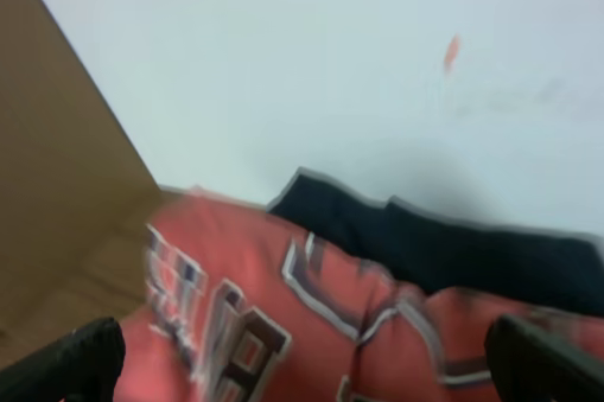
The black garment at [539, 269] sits 20 centimeters from the gripper's fingertips.
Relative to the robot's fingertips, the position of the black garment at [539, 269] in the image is higher.
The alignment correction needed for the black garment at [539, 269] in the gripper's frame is 14 centimeters to the right and 7 centimeters down.
